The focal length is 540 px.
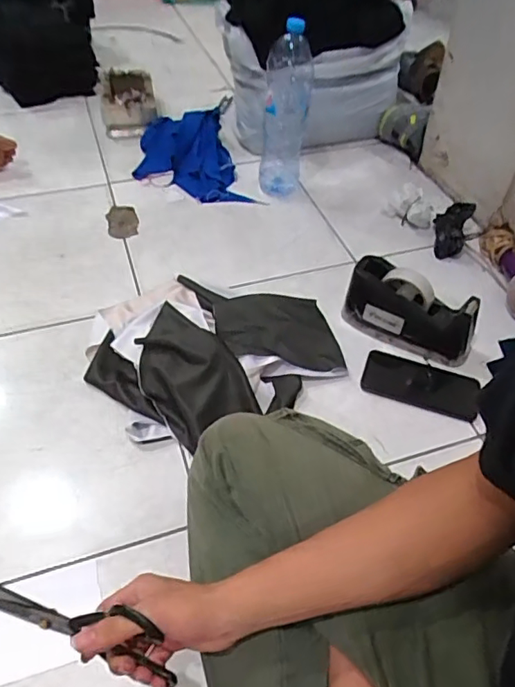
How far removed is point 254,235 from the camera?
41.66 inches

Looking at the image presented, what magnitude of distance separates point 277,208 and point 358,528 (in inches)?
30.47

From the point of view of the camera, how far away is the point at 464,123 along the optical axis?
1040 mm

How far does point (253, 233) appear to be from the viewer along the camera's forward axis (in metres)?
1.063

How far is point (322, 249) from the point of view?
39.53 inches

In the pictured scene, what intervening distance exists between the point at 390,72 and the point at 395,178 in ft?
0.754

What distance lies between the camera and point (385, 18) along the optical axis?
1.111 meters

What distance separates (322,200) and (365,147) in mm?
188

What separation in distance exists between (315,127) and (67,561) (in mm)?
925

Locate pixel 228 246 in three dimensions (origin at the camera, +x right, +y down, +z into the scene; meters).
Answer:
(-0.055, -0.185, 1.026)

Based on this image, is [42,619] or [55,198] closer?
[42,619]

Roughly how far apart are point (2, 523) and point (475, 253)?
35.08 inches

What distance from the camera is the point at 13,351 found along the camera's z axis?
83.4 cm

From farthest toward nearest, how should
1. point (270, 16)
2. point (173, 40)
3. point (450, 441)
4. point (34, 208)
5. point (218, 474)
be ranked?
point (173, 40) > point (34, 208) > point (270, 16) > point (450, 441) > point (218, 474)

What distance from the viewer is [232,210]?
1089mm

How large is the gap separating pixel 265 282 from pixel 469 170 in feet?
1.589

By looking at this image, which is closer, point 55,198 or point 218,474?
point 218,474

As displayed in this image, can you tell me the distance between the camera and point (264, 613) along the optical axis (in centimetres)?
45.6

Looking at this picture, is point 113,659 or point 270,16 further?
point 270,16

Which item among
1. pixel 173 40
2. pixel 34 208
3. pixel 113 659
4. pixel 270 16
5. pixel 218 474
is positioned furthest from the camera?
pixel 173 40

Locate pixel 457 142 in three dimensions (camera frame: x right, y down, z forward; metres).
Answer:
(0.394, -0.396, 1.059)

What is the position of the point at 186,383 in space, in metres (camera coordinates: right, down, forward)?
(-0.096, 0.054, 0.730)

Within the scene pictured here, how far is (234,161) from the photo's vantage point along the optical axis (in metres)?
1.194
